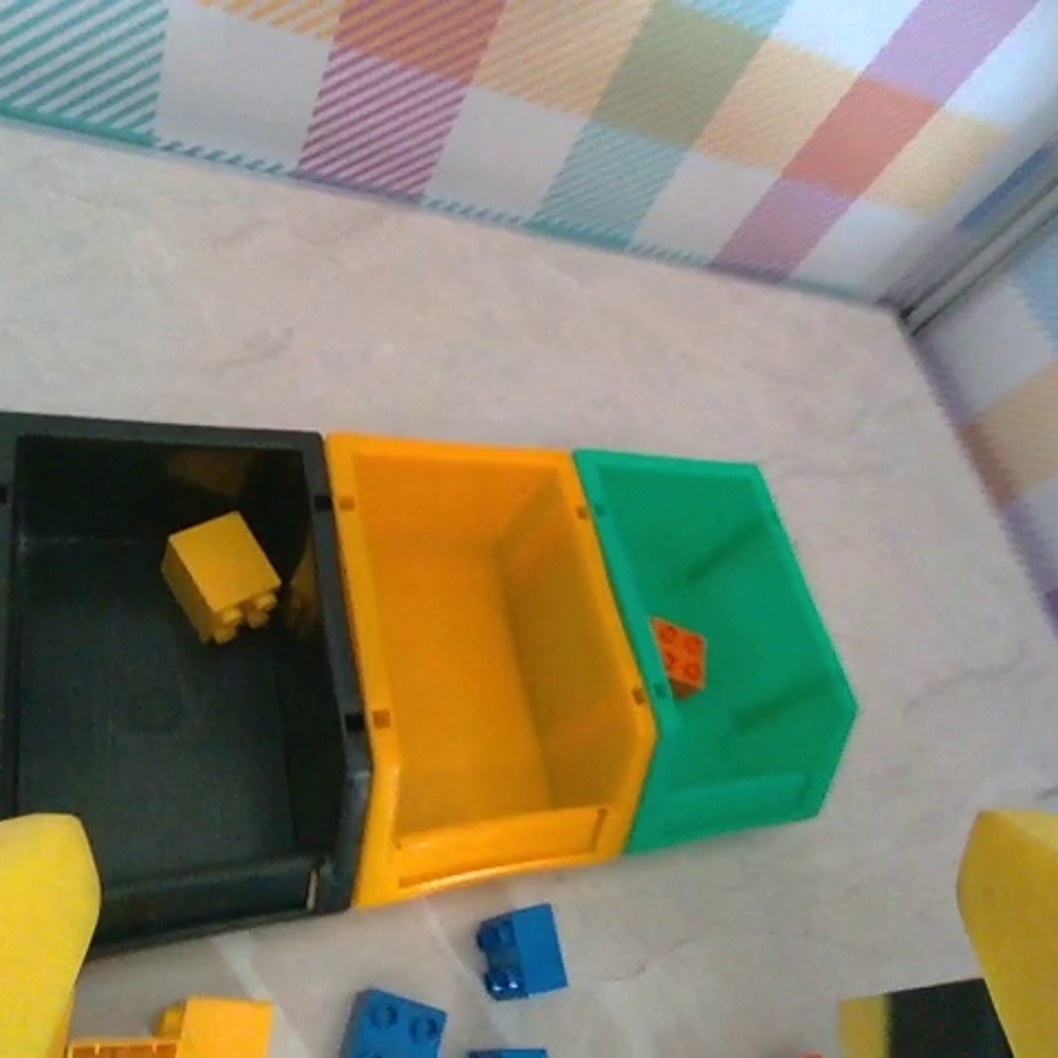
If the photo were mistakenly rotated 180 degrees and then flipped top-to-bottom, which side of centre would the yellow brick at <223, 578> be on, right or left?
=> Right
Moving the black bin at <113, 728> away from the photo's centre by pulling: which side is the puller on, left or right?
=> Left
